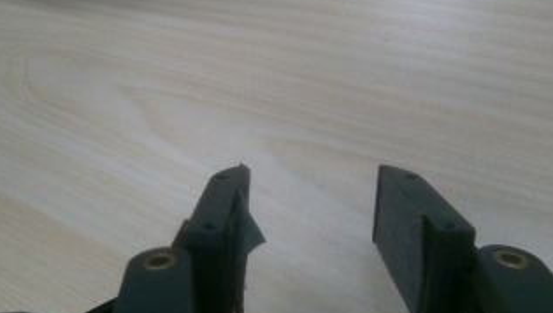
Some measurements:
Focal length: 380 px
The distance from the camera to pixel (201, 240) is 7.2 centimeters.
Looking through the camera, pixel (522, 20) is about 16.7 centimeters away.
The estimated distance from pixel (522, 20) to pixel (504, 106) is 4.7 centimeters.
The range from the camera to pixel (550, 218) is 12.8 centimeters.
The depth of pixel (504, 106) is 15.0 centimeters.
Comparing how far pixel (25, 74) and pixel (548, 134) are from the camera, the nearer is pixel (548, 134).
